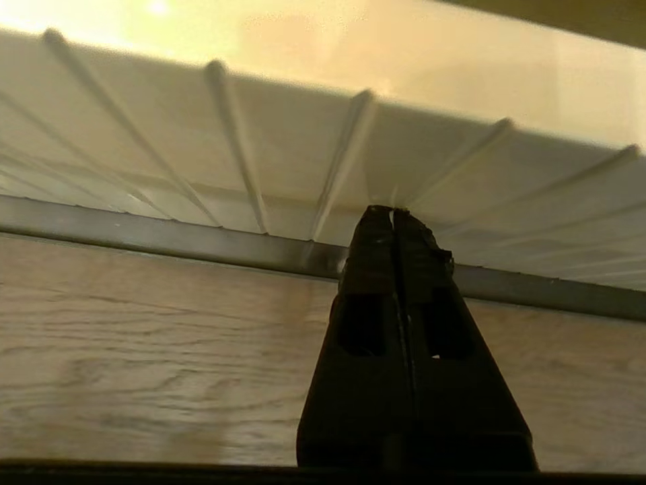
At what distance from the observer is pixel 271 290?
475 millimetres

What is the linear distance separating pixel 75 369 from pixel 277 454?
8.74 inches

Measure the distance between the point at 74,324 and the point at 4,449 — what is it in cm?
12.9

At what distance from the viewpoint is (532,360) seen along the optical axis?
482 millimetres

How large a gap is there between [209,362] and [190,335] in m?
0.034

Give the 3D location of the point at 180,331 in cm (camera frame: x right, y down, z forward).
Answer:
(-14.9, 9.3, 46.1)

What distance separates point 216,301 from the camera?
0.469 meters

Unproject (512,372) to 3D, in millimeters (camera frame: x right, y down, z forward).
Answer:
(214, 147, 475)

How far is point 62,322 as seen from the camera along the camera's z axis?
1.491ft

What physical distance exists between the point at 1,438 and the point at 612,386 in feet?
2.143

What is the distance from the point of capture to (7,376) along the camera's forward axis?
441 mm

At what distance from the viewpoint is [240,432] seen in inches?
17.68

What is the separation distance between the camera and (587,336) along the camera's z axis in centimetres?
49.3

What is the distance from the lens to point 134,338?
45.7cm
